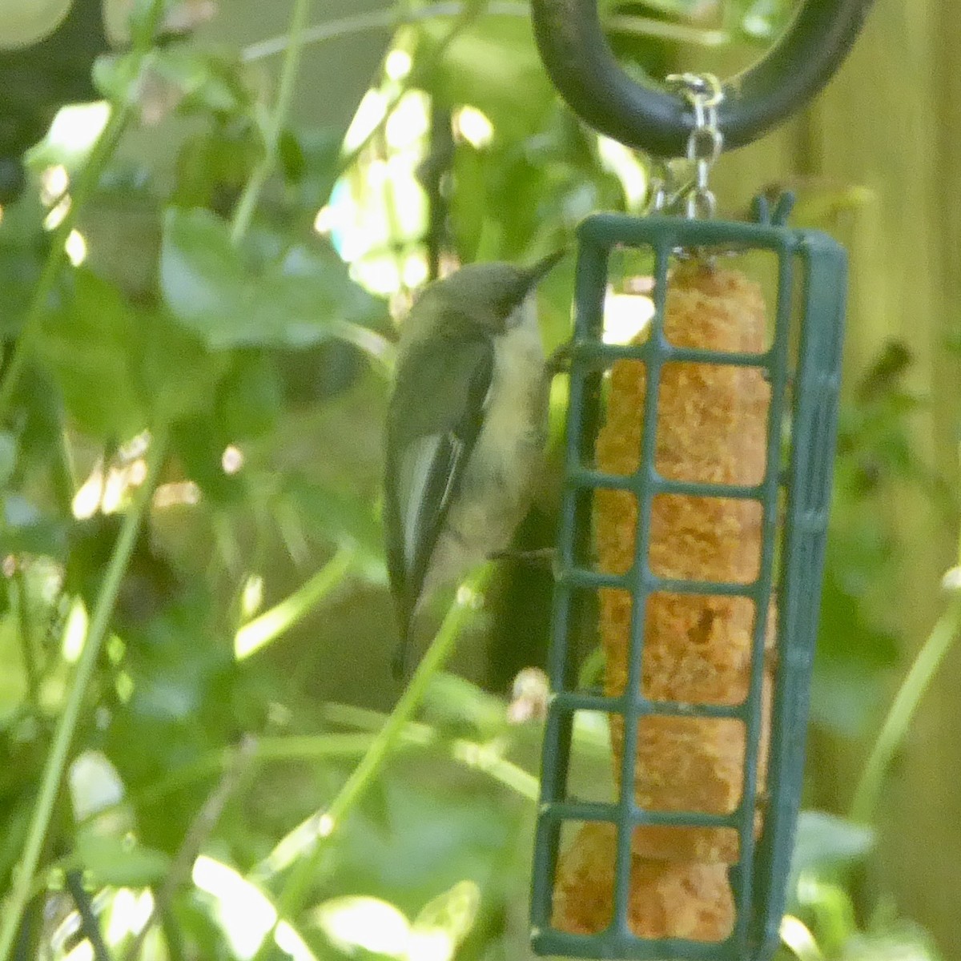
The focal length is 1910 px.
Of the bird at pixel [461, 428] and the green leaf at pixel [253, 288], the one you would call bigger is the bird.
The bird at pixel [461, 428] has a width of 4.0cm.
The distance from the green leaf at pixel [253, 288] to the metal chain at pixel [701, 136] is 11.7cm.
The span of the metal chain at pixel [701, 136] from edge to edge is 0.7cm.
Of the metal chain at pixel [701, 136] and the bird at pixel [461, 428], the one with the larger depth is the bird.
